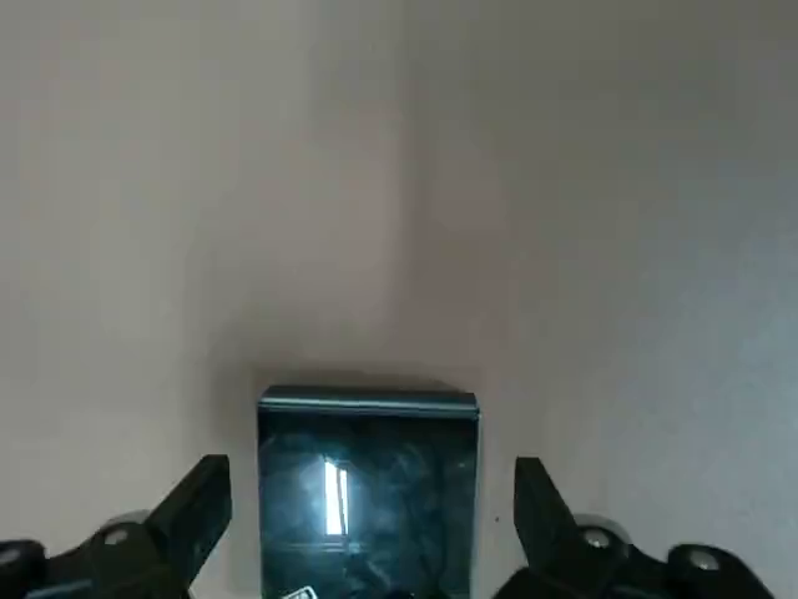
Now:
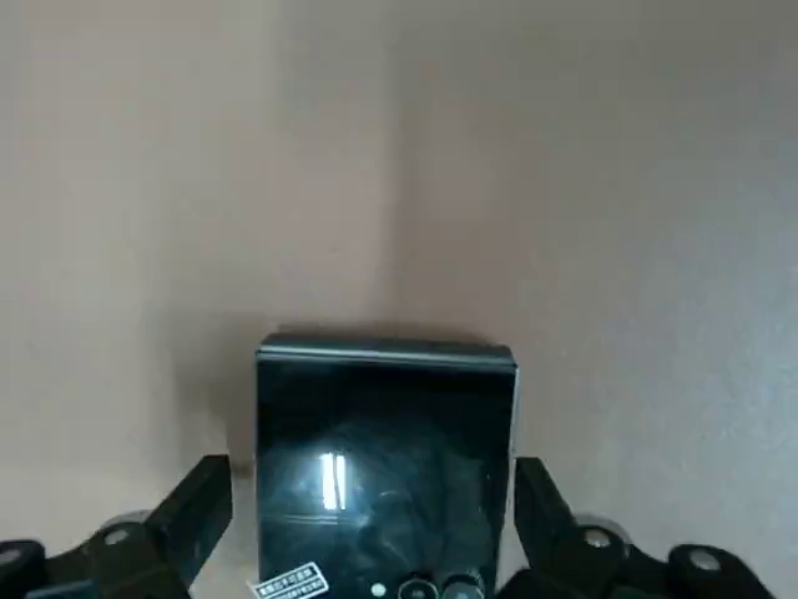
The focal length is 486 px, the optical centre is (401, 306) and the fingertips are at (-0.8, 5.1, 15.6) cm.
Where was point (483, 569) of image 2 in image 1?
[457, 591]
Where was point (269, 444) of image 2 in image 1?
[271, 482]
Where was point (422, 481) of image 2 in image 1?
[401, 513]
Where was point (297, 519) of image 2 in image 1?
[295, 547]
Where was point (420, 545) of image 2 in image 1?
[402, 570]
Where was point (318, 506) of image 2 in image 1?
[314, 535]
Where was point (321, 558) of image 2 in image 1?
[316, 582]
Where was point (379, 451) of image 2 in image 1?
[364, 487]
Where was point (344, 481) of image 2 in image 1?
[335, 513]
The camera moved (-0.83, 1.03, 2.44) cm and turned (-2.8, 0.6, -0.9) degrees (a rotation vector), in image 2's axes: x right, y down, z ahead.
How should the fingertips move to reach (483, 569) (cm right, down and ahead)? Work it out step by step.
Match in image 1: (457, 591)
Lens distortion: small
Corrected for the turn = (457, 591) rotated by (2.8, -0.6, 0.9) degrees = (446, 560)
Parallax in x = 446 − 483 = -37 px
Pixels from centre = 446 − 401 = 45 px
Depth = (focal length × move right − pixels from centre × move ahead) ÷ parallax = (486 × (-0.83) − 45 × 2.44) ÷ (-37) = (-403.38 − 109.8) ÷ (-37) = -513.18 ÷ (-37) = 13.9 cm
Right of the camera = (x − centre x) × depth ÷ focal length = (483 − 401) × 13.9 ÷ 486 = 2.3 cm
Down from the camera = (y − centre y) × depth ÷ focal length = (569 − 306) × 13.9 ÷ 486 = 7.5 cm
Offset = (right, down, depth) − fingertips = (2.3, 7.5, 13.9) − (-0.8, 5.1, 15.6) = (3.1, 2.4, -1.7) cm
Between the fingers? no
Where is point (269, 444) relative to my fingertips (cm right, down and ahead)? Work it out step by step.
Match in image 1: (271, 482)
Lens distortion: small
Corrected for the turn = (271, 482) rotated by (2.8, -0.6, 0.9) degrees = (265, 454)
Parallax in y = 454 − 444 = 10 px
Pixels from centre = 454 − 306 = 148 px
Depth = (focal length × move down − pixels from centre × move ahead) ÷ parallax = (486 × 1.03 − 148 × 2.44) ÷ 10 = (500.58 − 361.12) ÷ 10 = 139.46 ÷ 10 = 13.9 cm
Right of the camera = (x − centre x) × depth ÷ focal length = (269 − 401) × 13.9 ÷ 486 = -3.8 cm
Down from the camera = (y − centre y) × depth ÷ focal length = (444 − 306) × 13.9 ÷ 486 = 3.9 cm
Offset = (right, down, depth) − fingertips = (-3.8, 3.9, 13.9) − (-0.8, 5.1, 15.6) = (-3.0, -1.2, -1.7) cm
Between the fingers? maybe
